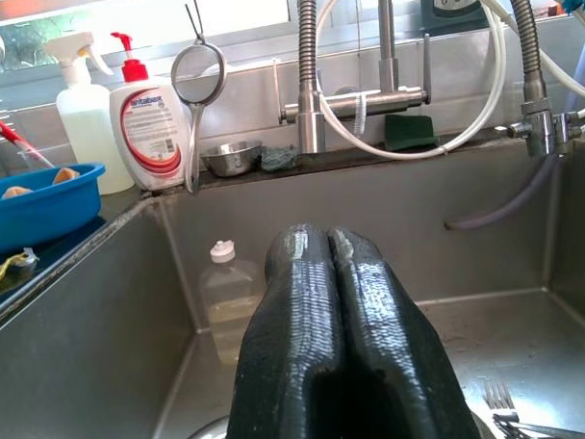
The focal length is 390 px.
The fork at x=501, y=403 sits 16 inches from the camera.
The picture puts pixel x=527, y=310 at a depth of 20 inches.
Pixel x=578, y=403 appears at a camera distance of 15 inches.
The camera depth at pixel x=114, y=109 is 19 inches.
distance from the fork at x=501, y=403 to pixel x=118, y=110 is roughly 21 inches
